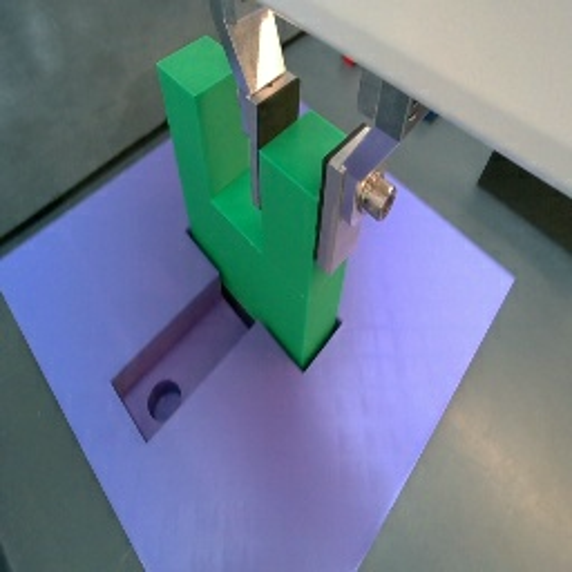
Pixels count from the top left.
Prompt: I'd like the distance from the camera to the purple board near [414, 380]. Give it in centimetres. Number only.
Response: 18.8

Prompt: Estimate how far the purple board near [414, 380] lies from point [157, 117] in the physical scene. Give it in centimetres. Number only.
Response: 29.5

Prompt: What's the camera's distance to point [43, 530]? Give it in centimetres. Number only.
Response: 19.8

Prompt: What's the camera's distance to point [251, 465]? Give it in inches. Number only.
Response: 6.6

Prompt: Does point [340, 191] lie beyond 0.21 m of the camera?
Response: no

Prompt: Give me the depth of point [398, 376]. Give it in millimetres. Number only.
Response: 189

